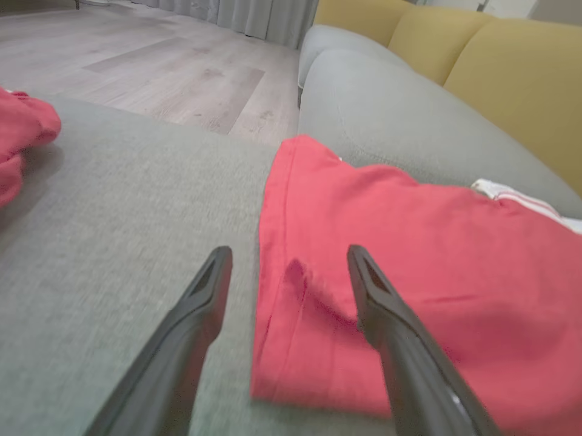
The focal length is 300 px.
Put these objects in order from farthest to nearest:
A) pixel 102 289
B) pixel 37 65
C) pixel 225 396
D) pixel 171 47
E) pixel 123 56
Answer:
1. pixel 171 47
2. pixel 123 56
3. pixel 37 65
4. pixel 102 289
5. pixel 225 396

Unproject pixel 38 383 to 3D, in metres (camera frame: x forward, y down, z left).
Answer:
(0.092, 0.055, 0.084)

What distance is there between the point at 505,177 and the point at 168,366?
0.622 m

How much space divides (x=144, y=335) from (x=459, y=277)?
18.2 centimetres

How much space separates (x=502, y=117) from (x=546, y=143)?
0.756ft

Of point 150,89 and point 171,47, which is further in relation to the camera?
point 171,47

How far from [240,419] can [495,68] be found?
1361mm

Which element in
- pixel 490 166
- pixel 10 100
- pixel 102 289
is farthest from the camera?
pixel 490 166

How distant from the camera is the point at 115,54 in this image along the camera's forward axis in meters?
1.527

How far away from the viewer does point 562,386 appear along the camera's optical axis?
13.7 centimetres

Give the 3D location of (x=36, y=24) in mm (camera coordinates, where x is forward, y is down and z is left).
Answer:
(1591, -1075, 1408)

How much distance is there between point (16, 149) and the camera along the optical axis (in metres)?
0.140

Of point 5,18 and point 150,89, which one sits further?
point 5,18

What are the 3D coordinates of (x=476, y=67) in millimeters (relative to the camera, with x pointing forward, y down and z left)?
(1177, -594, -732)

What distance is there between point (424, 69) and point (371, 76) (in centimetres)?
94.3

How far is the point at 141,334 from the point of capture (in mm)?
113

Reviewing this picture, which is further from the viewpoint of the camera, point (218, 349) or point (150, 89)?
point (150, 89)

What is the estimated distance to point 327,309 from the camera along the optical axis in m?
0.133

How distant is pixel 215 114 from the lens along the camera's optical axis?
1263 millimetres

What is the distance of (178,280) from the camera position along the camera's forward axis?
13.7 centimetres

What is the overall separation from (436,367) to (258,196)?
16.4cm

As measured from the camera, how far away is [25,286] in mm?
117

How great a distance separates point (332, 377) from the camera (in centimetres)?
10.9
